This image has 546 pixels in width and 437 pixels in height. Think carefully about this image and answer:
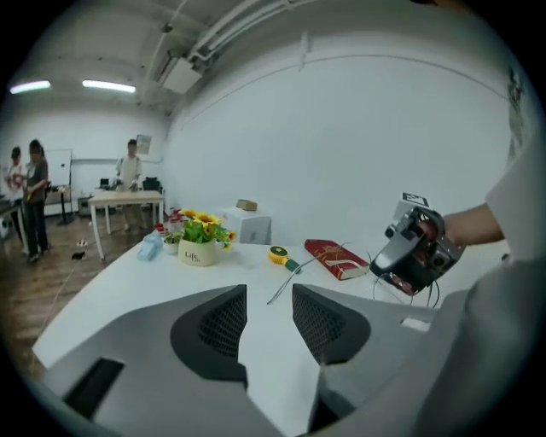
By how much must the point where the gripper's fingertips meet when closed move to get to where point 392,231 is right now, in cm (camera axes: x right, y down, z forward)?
(22.1, -3.1, 8.4)

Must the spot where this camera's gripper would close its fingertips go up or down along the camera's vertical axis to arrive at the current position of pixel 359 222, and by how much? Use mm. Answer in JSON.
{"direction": "up", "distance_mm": 39}

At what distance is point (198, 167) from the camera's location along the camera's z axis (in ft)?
5.428

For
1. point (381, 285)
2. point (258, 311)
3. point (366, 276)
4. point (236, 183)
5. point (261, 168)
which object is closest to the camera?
point (258, 311)

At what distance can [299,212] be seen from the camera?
0.848 meters

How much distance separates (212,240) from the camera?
1.293 feet

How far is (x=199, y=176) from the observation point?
1640mm

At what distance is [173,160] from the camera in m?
2.448

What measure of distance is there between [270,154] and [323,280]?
0.919 m

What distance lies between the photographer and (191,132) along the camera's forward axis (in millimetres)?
1847

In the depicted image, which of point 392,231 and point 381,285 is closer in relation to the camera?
point 392,231

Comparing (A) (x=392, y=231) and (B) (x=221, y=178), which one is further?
(B) (x=221, y=178)

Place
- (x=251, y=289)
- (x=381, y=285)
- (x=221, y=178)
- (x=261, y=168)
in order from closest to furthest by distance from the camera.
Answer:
(x=251, y=289) → (x=381, y=285) → (x=261, y=168) → (x=221, y=178)

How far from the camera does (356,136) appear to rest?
59.8cm

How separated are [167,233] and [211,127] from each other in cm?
177.1

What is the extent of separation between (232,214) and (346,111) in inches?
38.43

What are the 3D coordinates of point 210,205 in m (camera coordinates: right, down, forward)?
(-0.756, -0.178, 1.481)

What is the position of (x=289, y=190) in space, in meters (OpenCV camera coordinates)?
(0.120, -0.201, 0.874)

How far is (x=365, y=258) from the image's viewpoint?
2.053 ft

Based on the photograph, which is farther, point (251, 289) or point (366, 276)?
point (366, 276)

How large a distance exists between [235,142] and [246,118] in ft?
0.892

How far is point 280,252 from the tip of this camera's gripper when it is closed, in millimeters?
381

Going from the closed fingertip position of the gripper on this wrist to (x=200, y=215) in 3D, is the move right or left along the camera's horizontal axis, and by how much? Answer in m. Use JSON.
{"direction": "left", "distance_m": 0.231}

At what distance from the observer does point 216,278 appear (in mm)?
336

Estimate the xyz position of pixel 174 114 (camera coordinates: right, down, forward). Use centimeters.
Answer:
(-299.3, -322.3, 271.6)

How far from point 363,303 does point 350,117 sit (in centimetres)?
95.8

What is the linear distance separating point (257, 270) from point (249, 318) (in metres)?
0.180
